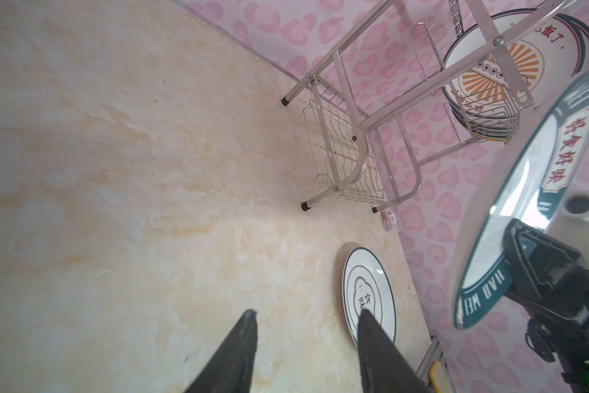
> By how much, and which way, is the white plate @ [369, 292] off to the side of the gripper?
a: 14.3 cm to the left b: 14.3 cm to the right
b
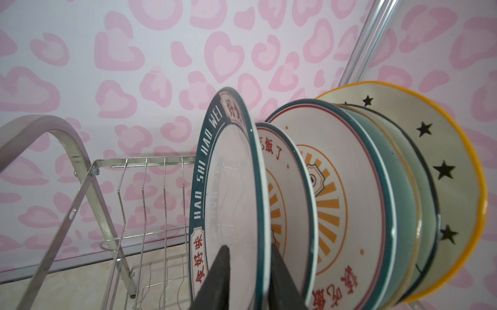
> By how much, and which way, is the dark-teal lettered plate @ [204, 188] off to the side of the gripper?
a: 4.9 cm to the left b: 4.9 cm to the right
a
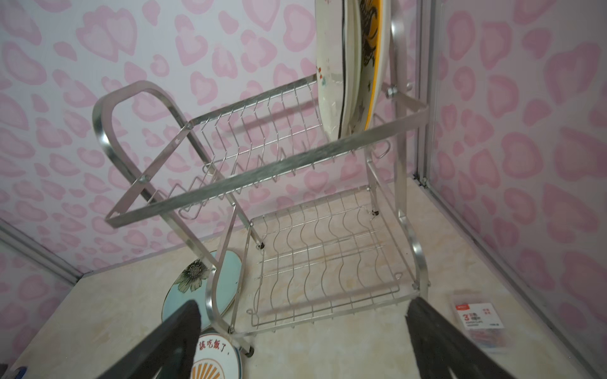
> By how much, and which way, is the small printed packet @ [478, 317] off to the side of the gripper?
a: 25.6 cm to the left b: 25.6 cm to the right
b
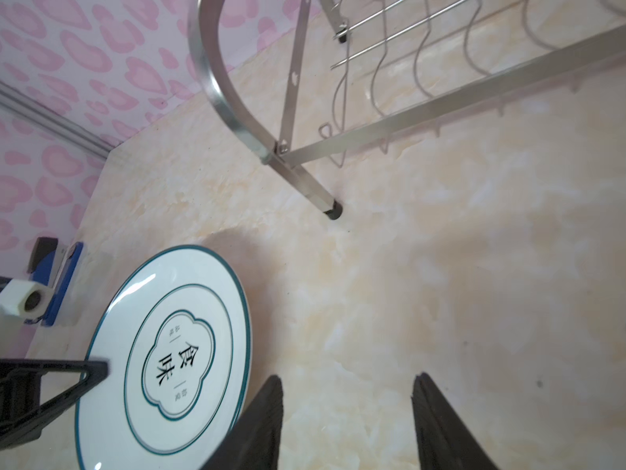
> By how much, and which way, is the white plate @ [181, 349] off to the side of the gripper?
a: 14.8 cm to the left b: 14.8 cm to the right
a
